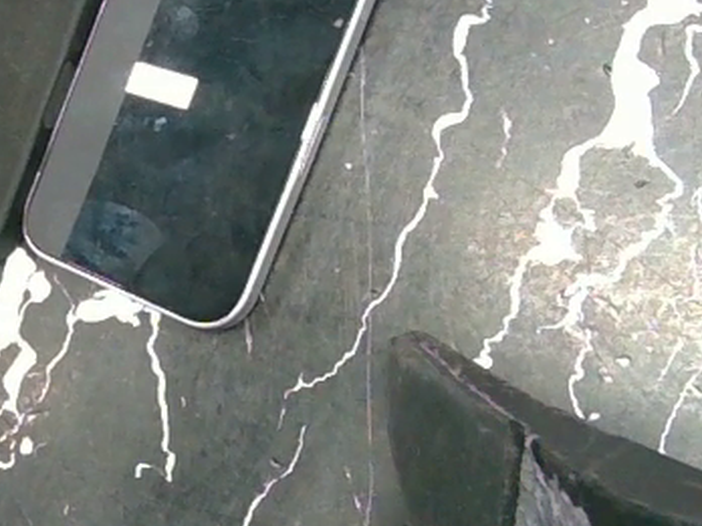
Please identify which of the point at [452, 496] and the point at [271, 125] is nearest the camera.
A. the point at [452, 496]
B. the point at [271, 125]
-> A. the point at [452, 496]
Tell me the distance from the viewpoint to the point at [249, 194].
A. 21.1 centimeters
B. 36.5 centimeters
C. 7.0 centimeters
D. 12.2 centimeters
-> A. 21.1 centimeters
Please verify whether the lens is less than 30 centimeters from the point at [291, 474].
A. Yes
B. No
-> A. Yes
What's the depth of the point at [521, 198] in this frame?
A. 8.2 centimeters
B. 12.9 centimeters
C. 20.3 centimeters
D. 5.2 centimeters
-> C. 20.3 centimeters
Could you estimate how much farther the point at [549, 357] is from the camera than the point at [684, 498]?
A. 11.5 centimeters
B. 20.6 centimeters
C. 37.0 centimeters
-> A. 11.5 centimeters
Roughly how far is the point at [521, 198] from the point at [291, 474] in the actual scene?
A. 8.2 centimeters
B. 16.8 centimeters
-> A. 8.2 centimeters
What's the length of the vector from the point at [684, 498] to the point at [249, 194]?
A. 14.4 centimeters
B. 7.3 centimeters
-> A. 14.4 centimeters
